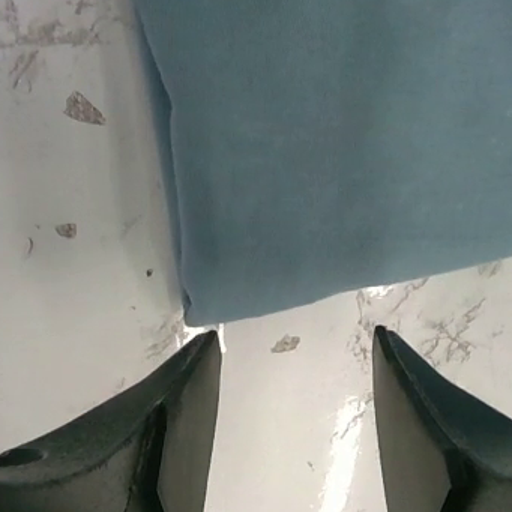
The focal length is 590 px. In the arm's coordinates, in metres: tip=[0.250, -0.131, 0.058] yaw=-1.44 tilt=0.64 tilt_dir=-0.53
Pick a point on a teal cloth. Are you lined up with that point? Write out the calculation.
Teal cloth: pixel (413, 92)
Where the gripper would land, going straight down: (246, 293)
Error right in the picture ≈ 0.051 m
Error up in the picture ≈ 0.058 m
Picture right, in the arm's axes = (cos(yaw), sin(yaw)) = (cos(-1.44), sin(-1.44)) = (0.130, -0.991)
Picture up, in the arm's axes = (-sin(yaw), cos(yaw)) = (0.991, 0.130)
Move = error right * picture right + error up * picture up = 0.051 * (0.130, -0.991) + 0.058 * (0.991, 0.130) = (0.064, -0.043) m
Target = tip + move = (0.250, -0.131) + (0.064, -0.043) = (0.314, -0.174) m
Length of the move = sqrt(0.064^2 + (-0.043)^2) = 0.077 m
Lined up (within 0.02 m)? 0.077 >= 0.02, so no
